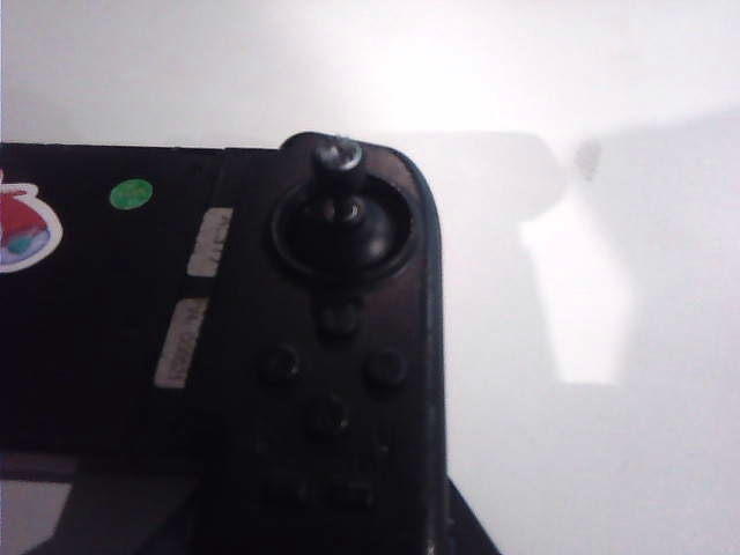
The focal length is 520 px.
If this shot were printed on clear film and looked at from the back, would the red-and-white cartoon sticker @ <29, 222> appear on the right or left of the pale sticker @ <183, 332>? Right.
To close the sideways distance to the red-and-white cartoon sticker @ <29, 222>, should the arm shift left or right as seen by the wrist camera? Left.
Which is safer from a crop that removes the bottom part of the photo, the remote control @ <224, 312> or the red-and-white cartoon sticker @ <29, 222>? The red-and-white cartoon sticker.
